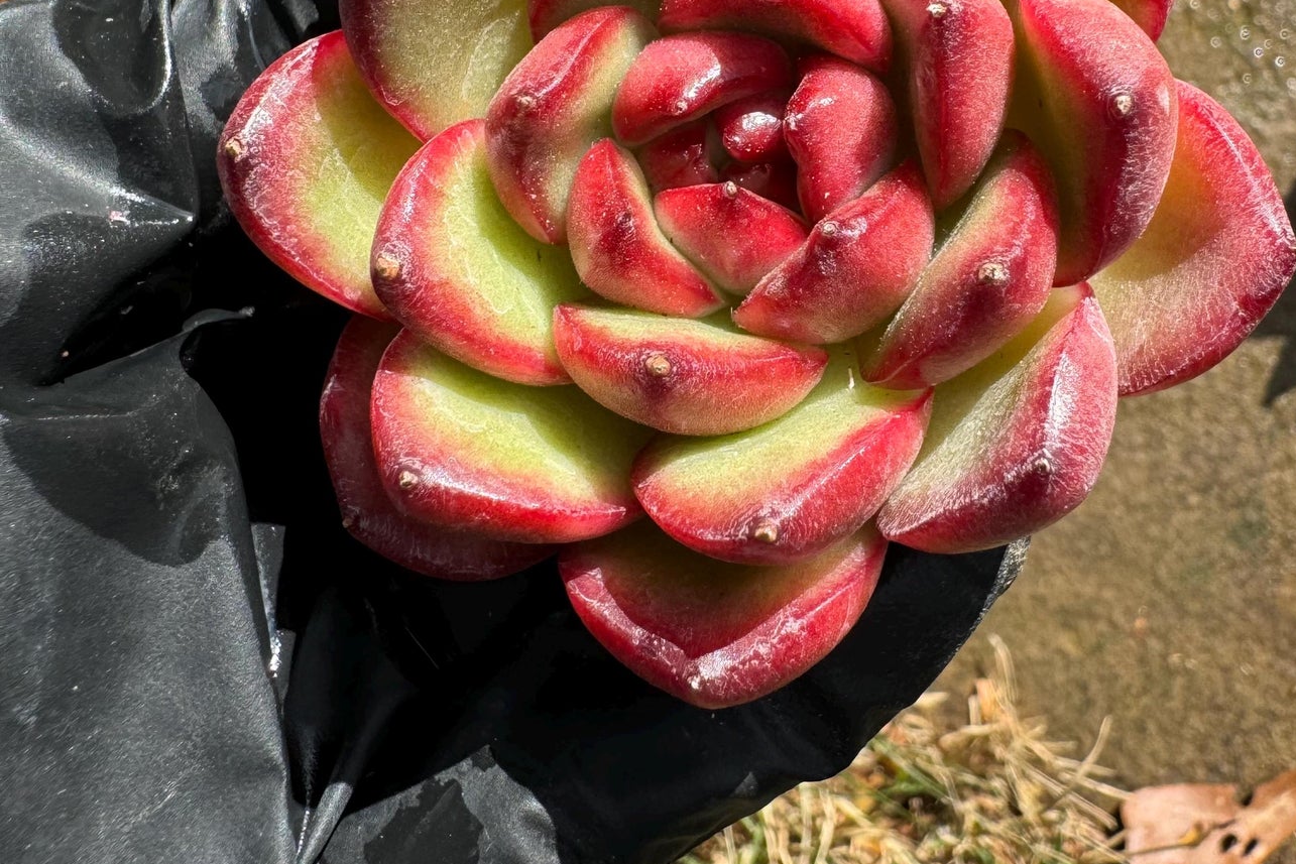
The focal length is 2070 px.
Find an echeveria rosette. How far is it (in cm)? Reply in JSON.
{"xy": [745, 177], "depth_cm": 15.6}
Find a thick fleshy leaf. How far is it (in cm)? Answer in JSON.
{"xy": [716, 612], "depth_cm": 15.2}
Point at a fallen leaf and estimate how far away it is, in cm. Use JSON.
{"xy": [1227, 834], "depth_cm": 26.2}
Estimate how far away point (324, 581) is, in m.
0.178
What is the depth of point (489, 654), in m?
0.178
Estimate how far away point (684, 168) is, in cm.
15.7
